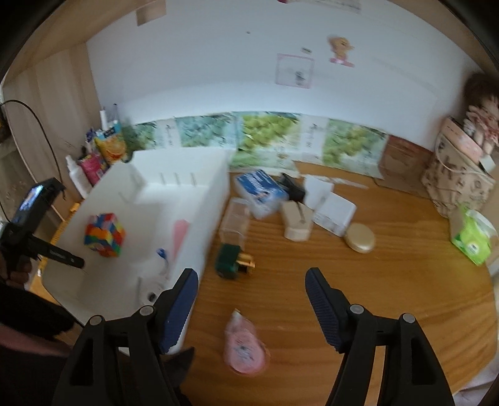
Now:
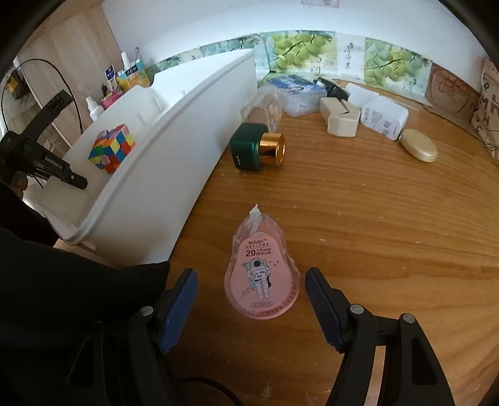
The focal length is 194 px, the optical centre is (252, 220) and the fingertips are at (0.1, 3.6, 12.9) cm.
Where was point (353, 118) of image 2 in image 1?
[307, 228]
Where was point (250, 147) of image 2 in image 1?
[229, 269]
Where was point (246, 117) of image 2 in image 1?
[224, 237]
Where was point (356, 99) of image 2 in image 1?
[311, 201]
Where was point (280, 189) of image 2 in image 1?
[250, 294]
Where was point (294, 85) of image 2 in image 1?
[261, 189]
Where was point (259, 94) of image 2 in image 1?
[233, 212]
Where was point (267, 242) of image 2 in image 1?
[247, 335]
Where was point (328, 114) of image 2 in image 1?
[287, 224]
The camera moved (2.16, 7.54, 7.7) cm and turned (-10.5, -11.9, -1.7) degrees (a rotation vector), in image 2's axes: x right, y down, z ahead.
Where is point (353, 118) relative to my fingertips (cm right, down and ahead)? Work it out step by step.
Same point in image 1: (307, 228)
Lens distortion: too large to triangulate
Depth by eye ≈ 16.5 cm
Right of the camera ≈ 10.8 cm
Down from the camera ≈ -10.9 cm
Offset = (right, down, depth) - fingertips = (10.8, -10.9, 16.5) - (0.1, 3.6, 12.9) = (10.7, -14.5, 3.6) cm
Would the fingertips close on that exact spot? no
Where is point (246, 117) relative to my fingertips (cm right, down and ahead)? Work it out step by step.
Same point in image 1: (224, 237)
Lens distortion: too large to triangulate
Depth by eye ≈ 17.3 cm
Right of the camera ≈ -0.6 cm
Down from the camera ≈ -10.3 cm
Offset = (right, down, depth) - fingertips = (-0.6, -10.3, 17.3) - (0.1, 3.6, 12.9) = (-0.7, -13.9, 4.4) cm
Would the fingertips close on that exact spot? no
